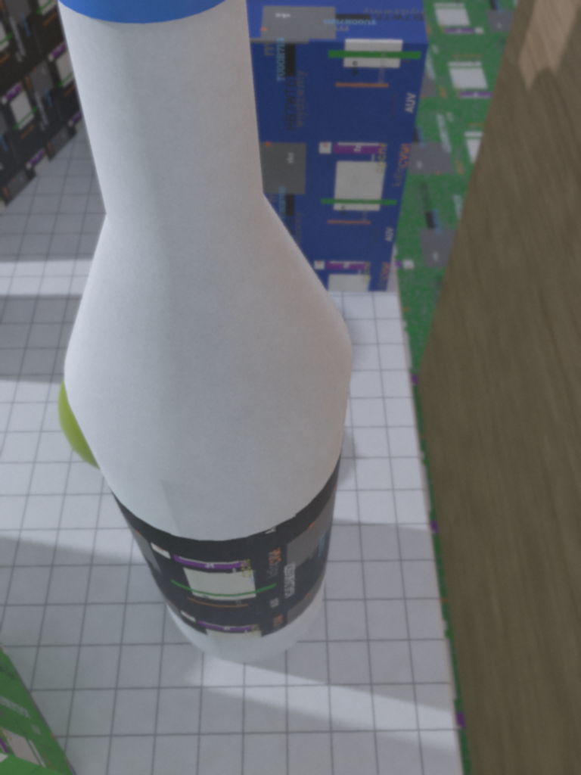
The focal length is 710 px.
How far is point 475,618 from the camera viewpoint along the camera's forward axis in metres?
1.000

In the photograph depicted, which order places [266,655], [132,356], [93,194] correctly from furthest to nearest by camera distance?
[93,194] > [266,655] > [132,356]

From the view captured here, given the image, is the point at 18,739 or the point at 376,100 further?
the point at 376,100

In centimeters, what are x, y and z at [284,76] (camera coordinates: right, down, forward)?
(-0.3, -14.1, 32.3)

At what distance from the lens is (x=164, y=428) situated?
0.160 meters

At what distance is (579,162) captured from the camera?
633mm

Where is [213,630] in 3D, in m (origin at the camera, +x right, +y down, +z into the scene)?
(-0.030, 0.096, 0.281)

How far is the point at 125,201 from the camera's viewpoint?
128 millimetres

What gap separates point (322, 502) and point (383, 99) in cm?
20.8

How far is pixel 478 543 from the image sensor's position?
979 mm

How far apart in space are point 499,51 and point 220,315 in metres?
2.199

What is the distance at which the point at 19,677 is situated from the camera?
31.5cm

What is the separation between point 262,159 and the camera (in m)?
0.362

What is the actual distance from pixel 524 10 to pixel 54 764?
81.8 centimetres

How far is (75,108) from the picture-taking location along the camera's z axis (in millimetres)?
517

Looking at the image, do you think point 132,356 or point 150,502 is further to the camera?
point 150,502

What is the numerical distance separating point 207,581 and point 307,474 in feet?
0.214
